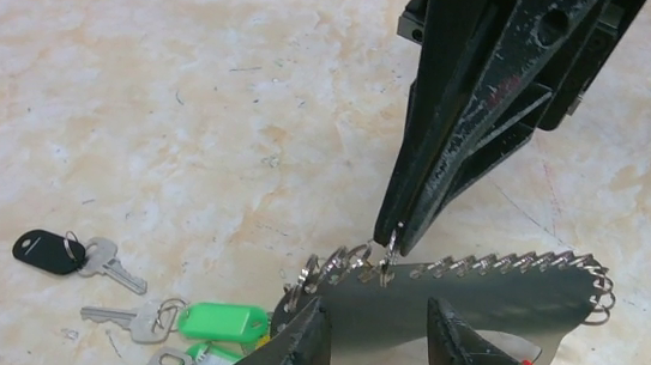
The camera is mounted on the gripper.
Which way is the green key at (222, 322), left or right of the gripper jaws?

Hmm, left.

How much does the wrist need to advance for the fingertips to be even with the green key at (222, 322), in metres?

Around 0.047m to go.

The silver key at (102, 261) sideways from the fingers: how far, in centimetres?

Roughly 16.2cm to the left.

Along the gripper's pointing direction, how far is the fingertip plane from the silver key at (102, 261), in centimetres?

Estimated 8.7cm.

